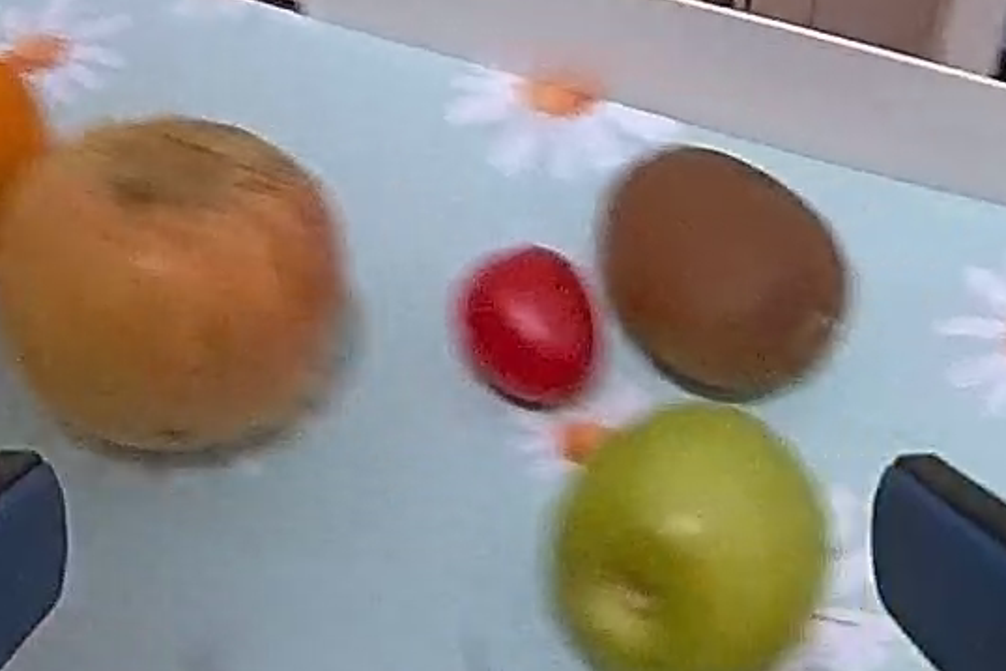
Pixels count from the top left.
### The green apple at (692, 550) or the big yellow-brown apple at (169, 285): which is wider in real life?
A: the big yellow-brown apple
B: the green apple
A: the big yellow-brown apple

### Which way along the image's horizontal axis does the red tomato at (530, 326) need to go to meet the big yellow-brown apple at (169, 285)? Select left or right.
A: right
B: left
B: left

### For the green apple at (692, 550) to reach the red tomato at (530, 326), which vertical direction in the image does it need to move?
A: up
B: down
A: up

